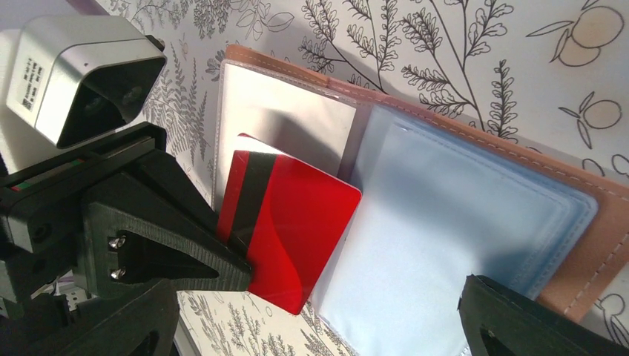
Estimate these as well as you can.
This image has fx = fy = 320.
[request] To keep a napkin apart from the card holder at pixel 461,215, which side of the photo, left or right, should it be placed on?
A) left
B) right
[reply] A
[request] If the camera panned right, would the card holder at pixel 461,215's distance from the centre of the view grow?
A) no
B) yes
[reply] A
